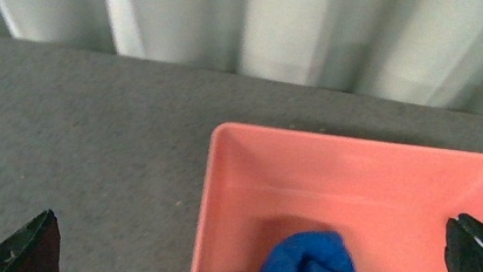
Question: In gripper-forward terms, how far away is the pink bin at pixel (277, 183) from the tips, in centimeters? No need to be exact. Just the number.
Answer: 31

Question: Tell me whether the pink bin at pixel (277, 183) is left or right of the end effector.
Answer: right

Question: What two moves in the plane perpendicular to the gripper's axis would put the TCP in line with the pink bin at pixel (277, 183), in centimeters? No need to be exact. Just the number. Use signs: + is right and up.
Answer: 6, -22

